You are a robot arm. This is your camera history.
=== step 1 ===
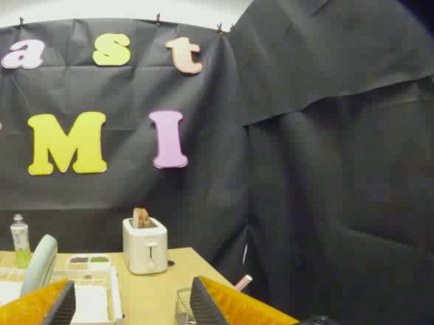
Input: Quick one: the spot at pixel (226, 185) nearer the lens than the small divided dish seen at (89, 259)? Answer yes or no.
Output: No.
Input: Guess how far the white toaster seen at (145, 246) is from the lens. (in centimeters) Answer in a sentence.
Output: From the lens, the white toaster seen at (145, 246) is about 64.0 cm away.
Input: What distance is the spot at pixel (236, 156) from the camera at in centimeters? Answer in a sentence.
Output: The distance between the lens and the spot at pixel (236, 156) is 123.3 cm.
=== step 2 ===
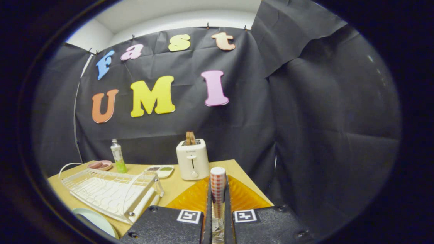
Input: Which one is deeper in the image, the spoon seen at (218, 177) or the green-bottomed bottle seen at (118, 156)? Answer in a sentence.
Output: Between the green-bottomed bottle seen at (118, 156) and the spoon seen at (218, 177), the more distant from the lens is the green-bottomed bottle.
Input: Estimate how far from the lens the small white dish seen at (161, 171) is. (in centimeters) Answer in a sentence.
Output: The distance from the camera to the small white dish seen at (161, 171) comes out to 52.3 cm.
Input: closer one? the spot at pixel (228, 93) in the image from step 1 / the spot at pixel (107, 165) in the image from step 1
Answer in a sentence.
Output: The spot at pixel (228, 93) in the image from step 1 and the spot at pixel (107, 165) in the image from step 1 differ in depth, and the closer of them is the spot at pixel (107, 165) in the image from step 1.
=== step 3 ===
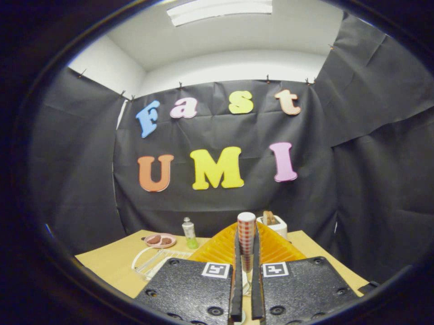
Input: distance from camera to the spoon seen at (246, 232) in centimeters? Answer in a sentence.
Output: The spoon seen at (246, 232) is at a depth of 10.3 cm.
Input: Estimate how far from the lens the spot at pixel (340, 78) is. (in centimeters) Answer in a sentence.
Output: The distance from the camera to the spot at pixel (340, 78) is 52.3 cm.
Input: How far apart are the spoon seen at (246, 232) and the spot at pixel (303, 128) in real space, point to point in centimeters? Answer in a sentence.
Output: The Euclidean distance from the spoon seen at (246, 232) to the spot at pixel (303, 128) measures 108.7 cm.
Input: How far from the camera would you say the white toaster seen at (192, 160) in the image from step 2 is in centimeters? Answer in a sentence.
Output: The white toaster seen at (192, 160) in the image from step 2 lies at roughly 44.0 cm from the camera.
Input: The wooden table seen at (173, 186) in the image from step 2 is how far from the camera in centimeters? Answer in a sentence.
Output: As far as I can tell, the wooden table seen at (173, 186) in the image from step 2 is 38.6 cm from the camera.
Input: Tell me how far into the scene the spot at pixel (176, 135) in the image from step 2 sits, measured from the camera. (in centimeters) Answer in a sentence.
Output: The distance from the camera to the spot at pixel (176, 135) in the image from step 2 is 78.3 cm.
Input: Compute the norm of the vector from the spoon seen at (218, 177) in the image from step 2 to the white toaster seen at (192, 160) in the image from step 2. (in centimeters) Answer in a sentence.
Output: In the real scene, the spoon seen at (218, 177) in the image from step 2 and the white toaster seen at (192, 160) in the image from step 2 are separated by 36.6 cm, point to point.
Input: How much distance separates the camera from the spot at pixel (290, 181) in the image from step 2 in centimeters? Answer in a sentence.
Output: From the lens, the spot at pixel (290, 181) in the image from step 2 is about 59.4 cm away.
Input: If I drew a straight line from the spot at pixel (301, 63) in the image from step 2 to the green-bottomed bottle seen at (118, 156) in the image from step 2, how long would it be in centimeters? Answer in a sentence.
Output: The spot at pixel (301, 63) in the image from step 2 and the green-bottomed bottle seen at (118, 156) in the image from step 2 sit about 110.8 cm from each other.
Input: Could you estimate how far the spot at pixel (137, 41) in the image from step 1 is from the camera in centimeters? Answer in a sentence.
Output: The spot at pixel (137, 41) in the image from step 1 sits 110.0 cm from the camera.
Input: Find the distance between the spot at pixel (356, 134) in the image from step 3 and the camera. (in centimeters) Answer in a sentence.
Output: The spot at pixel (356, 134) in the image from step 3 has a depth from the camera of 53.2 cm.
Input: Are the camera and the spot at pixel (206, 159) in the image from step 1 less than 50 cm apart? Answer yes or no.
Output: No.
